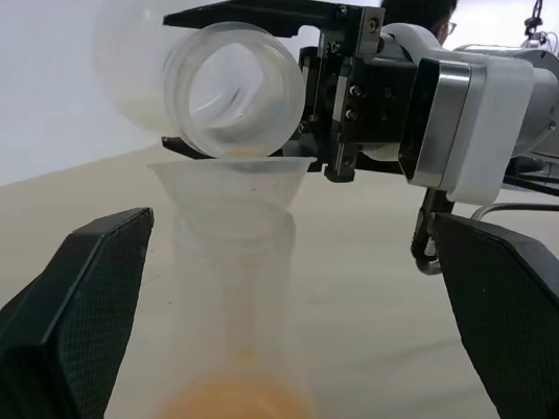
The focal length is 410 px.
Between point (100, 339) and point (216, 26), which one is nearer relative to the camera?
point (100, 339)

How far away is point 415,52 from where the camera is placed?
0.543 feet

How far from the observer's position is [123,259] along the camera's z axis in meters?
0.080

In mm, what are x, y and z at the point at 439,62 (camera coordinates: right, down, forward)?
(56, -51, 143)

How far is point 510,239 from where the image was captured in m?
0.076

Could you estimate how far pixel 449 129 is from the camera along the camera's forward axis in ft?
0.463

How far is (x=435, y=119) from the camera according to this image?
14.1 cm

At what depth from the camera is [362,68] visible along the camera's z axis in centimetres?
15.6

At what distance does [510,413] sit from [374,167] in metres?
0.132

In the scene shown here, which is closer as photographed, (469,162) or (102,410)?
(102,410)

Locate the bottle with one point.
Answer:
(233,293)

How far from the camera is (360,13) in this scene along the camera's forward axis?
162 mm

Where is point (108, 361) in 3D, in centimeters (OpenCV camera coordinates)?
(-3.0, 2.7, 7.2)

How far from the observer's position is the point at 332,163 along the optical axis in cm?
17.2

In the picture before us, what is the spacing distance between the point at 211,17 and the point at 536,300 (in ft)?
0.457
